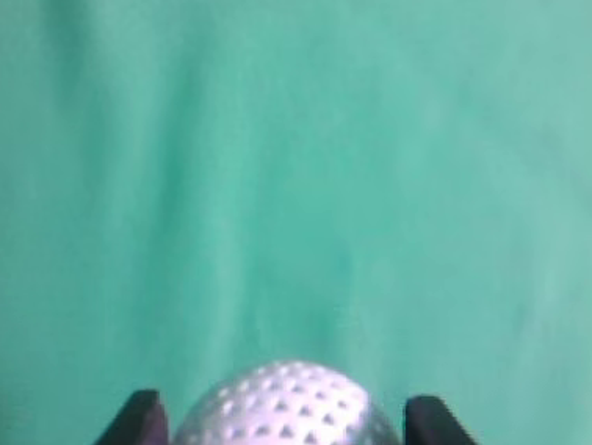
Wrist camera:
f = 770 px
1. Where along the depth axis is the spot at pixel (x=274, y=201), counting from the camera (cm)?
~27.0 centimeters
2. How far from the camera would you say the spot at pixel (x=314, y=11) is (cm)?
~27.7 centimeters
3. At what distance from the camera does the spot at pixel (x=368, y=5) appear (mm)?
~278 millimeters
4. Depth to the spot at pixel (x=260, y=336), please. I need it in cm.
~26.7 centimeters
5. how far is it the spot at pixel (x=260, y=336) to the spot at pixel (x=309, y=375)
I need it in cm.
~14.9 centimeters
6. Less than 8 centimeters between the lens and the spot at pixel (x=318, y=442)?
no
